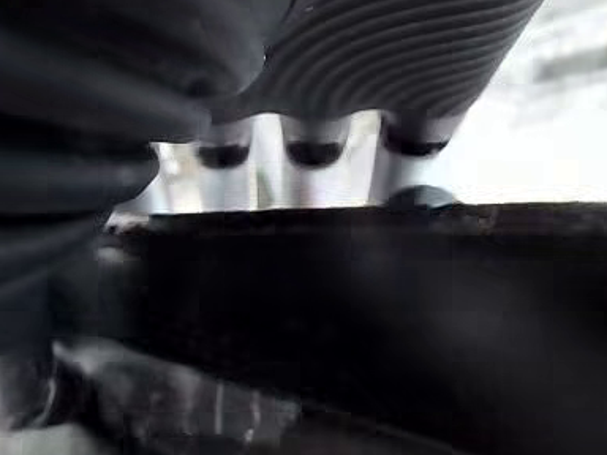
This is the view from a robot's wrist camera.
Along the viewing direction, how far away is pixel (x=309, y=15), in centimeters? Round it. 8 cm
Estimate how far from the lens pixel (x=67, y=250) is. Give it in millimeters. 63 mm
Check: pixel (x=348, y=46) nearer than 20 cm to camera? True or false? true
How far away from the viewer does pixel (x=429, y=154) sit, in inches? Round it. 5 in
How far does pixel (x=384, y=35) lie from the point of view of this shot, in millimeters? 82 mm
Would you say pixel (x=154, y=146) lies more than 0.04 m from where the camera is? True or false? true
